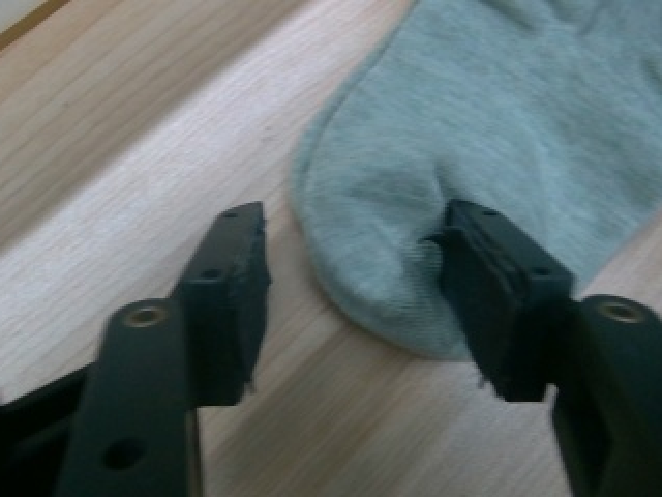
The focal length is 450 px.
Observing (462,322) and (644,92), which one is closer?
(462,322)

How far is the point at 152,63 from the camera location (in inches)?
4.62

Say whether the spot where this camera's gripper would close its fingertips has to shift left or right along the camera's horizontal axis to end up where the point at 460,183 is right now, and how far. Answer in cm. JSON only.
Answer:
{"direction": "right", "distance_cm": 2.6}

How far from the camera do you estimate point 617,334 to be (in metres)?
0.065

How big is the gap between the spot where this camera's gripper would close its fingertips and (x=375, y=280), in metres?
0.018

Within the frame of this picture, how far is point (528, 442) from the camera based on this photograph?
0.107 meters

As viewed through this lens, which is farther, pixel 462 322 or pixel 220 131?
pixel 220 131

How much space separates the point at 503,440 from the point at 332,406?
0.042m

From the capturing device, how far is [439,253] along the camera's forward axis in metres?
0.100

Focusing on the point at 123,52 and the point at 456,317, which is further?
the point at 123,52

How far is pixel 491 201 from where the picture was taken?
0.102 m

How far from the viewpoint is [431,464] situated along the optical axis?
0.339 feet

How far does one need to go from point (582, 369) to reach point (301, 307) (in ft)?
0.200

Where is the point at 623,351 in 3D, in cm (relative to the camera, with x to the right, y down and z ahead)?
(4.0, 1.4, 6.2)

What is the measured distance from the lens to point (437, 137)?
0.104m

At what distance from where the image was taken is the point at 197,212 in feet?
0.362

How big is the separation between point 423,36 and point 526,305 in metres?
0.073

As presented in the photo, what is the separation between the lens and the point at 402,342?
10.1cm

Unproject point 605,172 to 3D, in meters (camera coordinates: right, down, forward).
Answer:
(0.065, -0.018, 0.107)

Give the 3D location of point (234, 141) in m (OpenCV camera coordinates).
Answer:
(-0.025, -0.027, 0.115)

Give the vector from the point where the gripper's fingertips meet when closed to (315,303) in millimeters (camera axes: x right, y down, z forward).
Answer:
(-7, 18, 1)

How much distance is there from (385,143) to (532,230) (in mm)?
39

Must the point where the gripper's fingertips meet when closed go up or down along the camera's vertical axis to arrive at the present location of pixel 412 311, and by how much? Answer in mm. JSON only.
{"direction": "down", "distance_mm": 18}

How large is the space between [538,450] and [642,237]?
62mm

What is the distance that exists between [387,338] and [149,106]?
8.4 centimetres
